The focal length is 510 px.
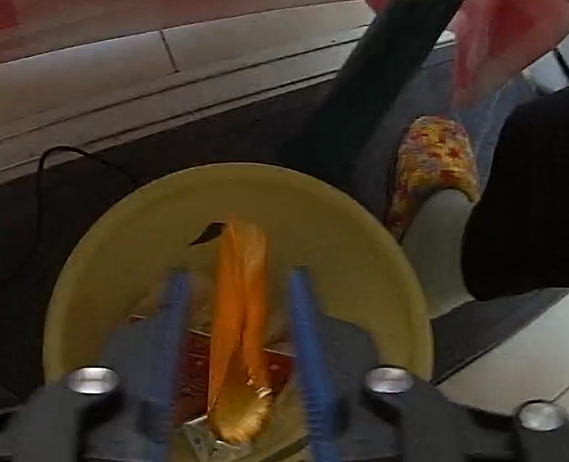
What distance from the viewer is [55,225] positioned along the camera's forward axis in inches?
20.03

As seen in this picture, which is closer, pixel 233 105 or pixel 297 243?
pixel 297 243

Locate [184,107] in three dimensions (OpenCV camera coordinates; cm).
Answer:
(-11.8, -14.4, 57.9)

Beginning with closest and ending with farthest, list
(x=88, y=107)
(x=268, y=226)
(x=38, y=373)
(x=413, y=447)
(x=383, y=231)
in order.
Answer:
(x=413, y=447) < (x=383, y=231) < (x=268, y=226) < (x=38, y=373) < (x=88, y=107)

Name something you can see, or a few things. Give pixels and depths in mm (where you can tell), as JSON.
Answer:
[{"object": "orange peel", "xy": [241, 321]}, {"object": "yellow bin", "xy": [104, 272], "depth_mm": 298}]

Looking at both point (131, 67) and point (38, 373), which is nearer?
point (38, 373)

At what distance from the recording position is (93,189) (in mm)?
529

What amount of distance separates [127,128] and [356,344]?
51.6 centimetres

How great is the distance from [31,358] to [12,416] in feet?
1.49

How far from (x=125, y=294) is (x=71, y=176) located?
227mm

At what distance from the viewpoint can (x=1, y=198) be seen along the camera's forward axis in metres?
0.50

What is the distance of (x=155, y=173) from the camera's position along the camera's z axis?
551mm

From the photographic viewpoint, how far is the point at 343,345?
3.85 inches

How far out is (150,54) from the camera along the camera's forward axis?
0.59m

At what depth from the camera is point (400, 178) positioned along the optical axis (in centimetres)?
55.1

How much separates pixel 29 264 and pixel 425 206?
1.357 ft

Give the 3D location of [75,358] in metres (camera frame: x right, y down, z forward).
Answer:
(-0.116, 0.076, 0.268)

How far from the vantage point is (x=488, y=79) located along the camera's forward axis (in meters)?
0.39
